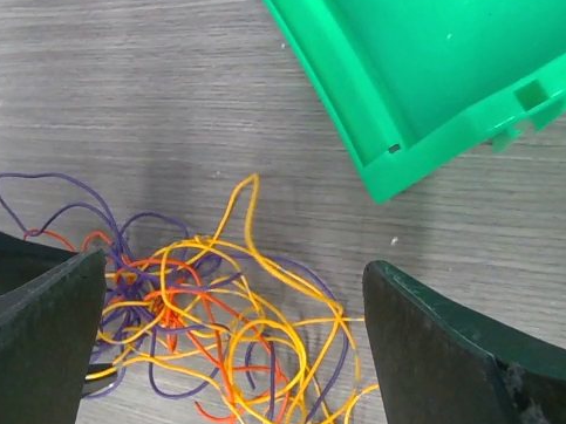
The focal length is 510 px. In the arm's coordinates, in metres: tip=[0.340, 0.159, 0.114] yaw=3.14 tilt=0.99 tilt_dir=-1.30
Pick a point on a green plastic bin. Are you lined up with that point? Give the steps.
Green plastic bin: pixel (451, 26)
Spot straight below the gripper: (316, 256)
Gap right in the picture ≈ 0.062 m
Gap up in the picture ≈ 0.101 m
Picture right, in the arm's axes = (cos(yaw), sin(yaw)) = (cos(3.14), sin(3.14)) = (-1.000, 0.002)
Picture up, in the arm's axes = (-sin(yaw), cos(yaw)) = (-0.002, -1.000)
Move = gap right * picture right + gap up * picture up = 0.062 * (-1.000, 0.002) + 0.101 * (-0.002, -1.000) = (-0.062, -0.101) m
Target = tip + move = (0.340, 0.159) + (-0.062, -0.101) = (0.278, 0.058) m
Distance to move = sqrt((-0.062)^2 + (-0.101)^2) = 0.119 m
Lined up (within 0.02 m)? 0.119 >= 0.02, so no
